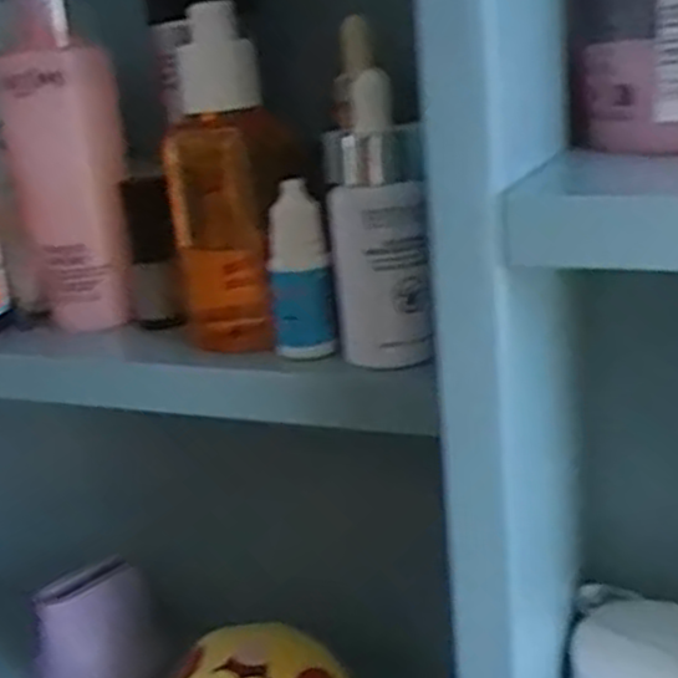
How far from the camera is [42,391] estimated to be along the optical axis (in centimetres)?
34.9

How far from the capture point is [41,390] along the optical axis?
0.349 meters

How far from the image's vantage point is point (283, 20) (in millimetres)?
388

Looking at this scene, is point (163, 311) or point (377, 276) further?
point (163, 311)

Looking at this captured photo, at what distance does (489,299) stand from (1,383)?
8.17 inches

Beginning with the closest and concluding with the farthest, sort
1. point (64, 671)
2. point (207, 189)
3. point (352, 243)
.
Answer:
point (352, 243)
point (207, 189)
point (64, 671)

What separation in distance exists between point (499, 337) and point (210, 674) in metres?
0.235

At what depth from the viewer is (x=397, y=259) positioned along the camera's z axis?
285mm

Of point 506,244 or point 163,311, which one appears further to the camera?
point 163,311

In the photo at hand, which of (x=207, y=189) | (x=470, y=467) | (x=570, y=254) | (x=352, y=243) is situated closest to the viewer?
(x=570, y=254)

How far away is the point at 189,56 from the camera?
0.305 meters

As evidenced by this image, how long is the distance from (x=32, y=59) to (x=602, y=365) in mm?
246

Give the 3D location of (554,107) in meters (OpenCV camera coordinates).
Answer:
(0.069, -0.074, 0.296)

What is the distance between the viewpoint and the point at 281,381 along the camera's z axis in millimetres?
311

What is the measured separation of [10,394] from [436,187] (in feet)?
0.668

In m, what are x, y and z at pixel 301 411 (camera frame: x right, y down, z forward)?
(-0.012, 0.024, 0.307)

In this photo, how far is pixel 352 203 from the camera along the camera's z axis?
0.945ft

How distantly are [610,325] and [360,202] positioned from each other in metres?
0.127

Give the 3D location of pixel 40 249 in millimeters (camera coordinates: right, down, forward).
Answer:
(-117, -35, 362)

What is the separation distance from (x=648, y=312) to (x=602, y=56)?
0.108 metres

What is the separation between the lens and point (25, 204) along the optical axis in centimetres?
35.7

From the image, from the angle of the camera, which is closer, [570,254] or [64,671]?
[570,254]

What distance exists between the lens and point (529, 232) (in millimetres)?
230
